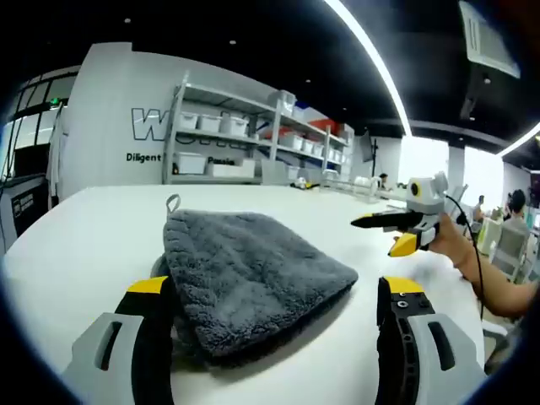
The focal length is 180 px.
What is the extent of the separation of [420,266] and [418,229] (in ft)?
0.406

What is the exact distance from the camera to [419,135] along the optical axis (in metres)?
3.824

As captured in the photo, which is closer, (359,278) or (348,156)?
(359,278)

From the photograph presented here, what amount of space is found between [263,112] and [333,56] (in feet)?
5.104

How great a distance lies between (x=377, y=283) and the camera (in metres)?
0.200

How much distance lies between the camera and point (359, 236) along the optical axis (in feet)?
1.301

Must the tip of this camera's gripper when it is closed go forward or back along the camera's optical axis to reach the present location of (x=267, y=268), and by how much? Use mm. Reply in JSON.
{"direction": "forward", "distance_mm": 31}

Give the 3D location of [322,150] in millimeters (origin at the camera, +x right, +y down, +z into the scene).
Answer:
(1057, -1100, 3659)

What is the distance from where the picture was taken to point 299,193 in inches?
41.87

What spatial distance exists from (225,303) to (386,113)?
543.6 cm

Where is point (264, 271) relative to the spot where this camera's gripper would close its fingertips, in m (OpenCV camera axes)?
(-0.006, 0.012, 0.029)

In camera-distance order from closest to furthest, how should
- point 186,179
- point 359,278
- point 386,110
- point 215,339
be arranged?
point 215,339 < point 359,278 < point 186,179 < point 386,110

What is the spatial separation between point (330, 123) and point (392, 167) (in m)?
2.442

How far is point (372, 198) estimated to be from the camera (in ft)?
3.896

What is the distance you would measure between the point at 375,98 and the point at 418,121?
1.917 meters

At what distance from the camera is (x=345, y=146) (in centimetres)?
459.8

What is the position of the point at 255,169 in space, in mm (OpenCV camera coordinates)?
(-296, -521, 2840)

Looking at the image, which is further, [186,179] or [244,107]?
[244,107]

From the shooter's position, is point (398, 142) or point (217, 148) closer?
point (217, 148)

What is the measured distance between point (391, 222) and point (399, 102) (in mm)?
3741

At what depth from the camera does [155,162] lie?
6.745 feet

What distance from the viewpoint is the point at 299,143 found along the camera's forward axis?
3100 millimetres

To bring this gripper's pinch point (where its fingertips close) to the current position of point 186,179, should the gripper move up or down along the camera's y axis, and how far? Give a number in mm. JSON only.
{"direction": "up", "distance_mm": 328}

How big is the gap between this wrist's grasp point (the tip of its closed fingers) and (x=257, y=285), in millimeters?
26

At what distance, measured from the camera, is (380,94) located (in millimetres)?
2890

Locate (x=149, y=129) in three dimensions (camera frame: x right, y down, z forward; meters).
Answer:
(-1.701, -0.990, 1.880)

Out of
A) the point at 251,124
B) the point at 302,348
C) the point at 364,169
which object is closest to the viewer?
the point at 302,348
